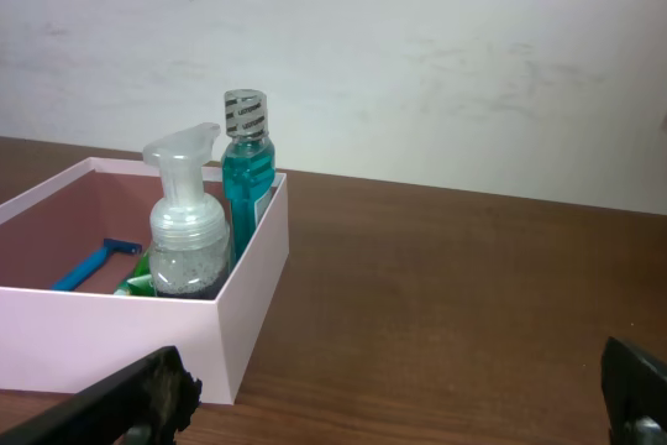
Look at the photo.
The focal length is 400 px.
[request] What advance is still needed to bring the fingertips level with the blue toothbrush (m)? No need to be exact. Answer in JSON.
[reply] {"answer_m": 0.25}
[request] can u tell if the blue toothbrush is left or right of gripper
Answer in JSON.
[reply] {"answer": "left"}
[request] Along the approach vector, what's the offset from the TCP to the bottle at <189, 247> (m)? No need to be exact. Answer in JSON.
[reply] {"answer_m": 0.13}
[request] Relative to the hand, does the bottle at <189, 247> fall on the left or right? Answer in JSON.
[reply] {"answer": "left"}
